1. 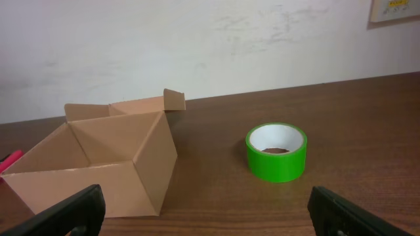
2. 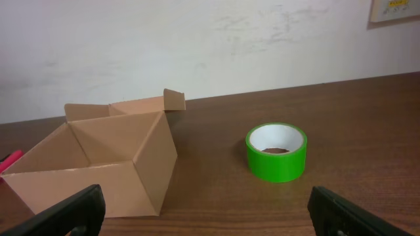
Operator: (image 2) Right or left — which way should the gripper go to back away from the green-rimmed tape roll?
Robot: Left.
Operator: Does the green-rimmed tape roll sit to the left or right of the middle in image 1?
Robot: Right.
